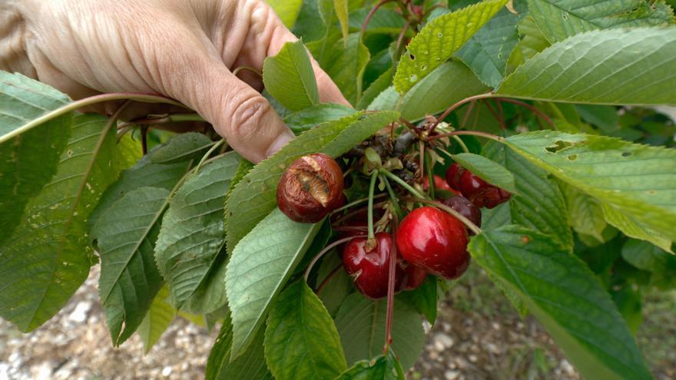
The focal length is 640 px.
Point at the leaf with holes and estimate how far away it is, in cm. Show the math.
Location: (197, 239)
Opposite edges: (185, 309), (208, 163)
Size in the image = √((208 − 185)² + (309 − 163)²) = 148 px
True size ≈ 5.5 cm
Depth = focal length × true size ÷ size in the image = 640 × 5.5 ÷ 148 = 23.8 cm
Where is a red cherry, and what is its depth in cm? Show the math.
Location: (434, 242)
Opposite edges: (403, 219), (466, 267)
Size in the image = √((466 − 403)² + (267 − 219)²) = 79 px
True size ≈ 2.5 cm
Depth = focal length × true size ÷ size in the image = 640 × 2.5 ÷ 79 = 20.3 cm
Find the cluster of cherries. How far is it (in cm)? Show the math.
Location: (412, 234)
Opposite edges: (279, 202), (468, 239)
Size in the image = √((468 − 279)² + (239 − 202)²) = 193 px
True size ≈ 6.1 cm
Depth = focal length × true size ÷ size in the image = 640 × 6.1 ÷ 193 = 20.2 cm
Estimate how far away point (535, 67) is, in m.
0.20
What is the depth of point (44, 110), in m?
0.22
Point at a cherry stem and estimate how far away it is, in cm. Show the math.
Location: (390, 284)
Opposite edges: (386, 351), (395, 215)
Size in the image = √((395 − 386)² + (351 − 215)²) = 136 px
True size ≈ 4.4 cm
Depth = focal length × true size ÷ size in the image = 640 × 4.4 ÷ 136 = 20.7 cm
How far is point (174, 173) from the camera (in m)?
0.27
